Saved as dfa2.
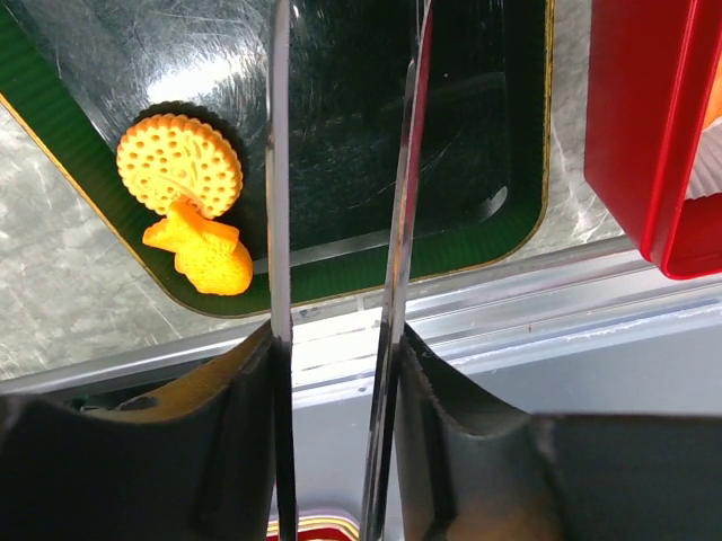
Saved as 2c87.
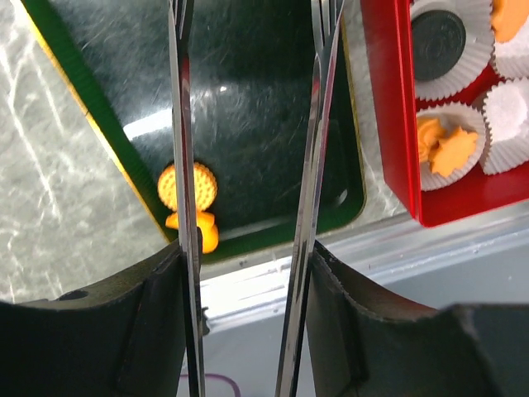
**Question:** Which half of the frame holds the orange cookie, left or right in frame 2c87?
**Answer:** Right.

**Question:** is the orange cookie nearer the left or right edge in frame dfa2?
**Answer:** Left.

